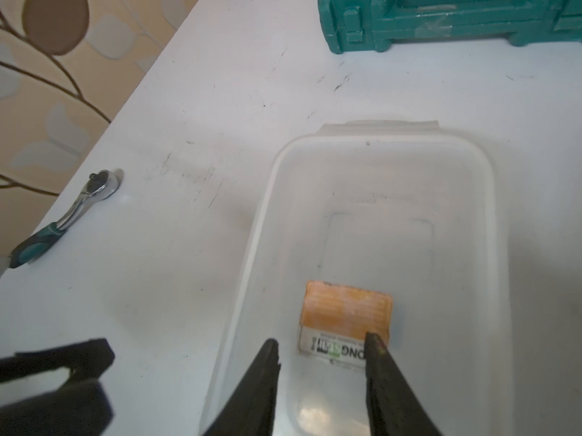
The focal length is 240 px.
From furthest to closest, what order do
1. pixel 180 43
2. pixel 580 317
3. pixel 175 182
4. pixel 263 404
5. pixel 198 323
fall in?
pixel 180 43 → pixel 175 182 → pixel 198 323 → pixel 580 317 → pixel 263 404

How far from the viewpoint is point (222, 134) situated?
29.4 centimetres

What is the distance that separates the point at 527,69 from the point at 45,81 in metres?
0.586

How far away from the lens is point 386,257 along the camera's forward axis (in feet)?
0.590

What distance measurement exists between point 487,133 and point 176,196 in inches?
12.04

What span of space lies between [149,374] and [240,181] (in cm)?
17.6

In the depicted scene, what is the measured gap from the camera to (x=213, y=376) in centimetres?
20.1

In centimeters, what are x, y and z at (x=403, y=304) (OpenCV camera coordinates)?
(8.0, 5.7, 16.6)

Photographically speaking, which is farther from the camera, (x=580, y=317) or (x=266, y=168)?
(x=266, y=168)

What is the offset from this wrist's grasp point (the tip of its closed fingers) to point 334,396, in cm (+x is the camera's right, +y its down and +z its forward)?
(1.8, 6.3, 6.9)

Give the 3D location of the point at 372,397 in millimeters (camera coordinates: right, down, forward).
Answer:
(30, 60, 86)

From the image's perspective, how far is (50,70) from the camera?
15.19 inches

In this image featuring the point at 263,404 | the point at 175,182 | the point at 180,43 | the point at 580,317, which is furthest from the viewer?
the point at 180,43

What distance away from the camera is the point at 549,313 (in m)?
0.133

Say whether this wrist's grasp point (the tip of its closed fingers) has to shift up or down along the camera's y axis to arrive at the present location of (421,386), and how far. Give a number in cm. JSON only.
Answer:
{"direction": "down", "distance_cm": 5.0}

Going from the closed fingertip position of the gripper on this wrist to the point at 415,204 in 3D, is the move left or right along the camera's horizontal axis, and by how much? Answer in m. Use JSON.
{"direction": "right", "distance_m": 0.088}

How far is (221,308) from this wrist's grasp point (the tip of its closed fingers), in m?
0.143

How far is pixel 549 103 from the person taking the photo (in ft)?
0.562

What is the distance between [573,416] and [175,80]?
49.9 cm

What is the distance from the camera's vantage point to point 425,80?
0.716ft

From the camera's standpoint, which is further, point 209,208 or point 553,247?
point 209,208

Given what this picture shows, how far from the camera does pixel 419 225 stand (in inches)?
7.02

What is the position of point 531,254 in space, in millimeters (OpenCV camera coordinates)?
(161, 23, 146)

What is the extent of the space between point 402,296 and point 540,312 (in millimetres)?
81

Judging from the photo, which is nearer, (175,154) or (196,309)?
(196,309)

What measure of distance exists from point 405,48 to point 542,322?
0.820ft

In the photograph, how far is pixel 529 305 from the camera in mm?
138
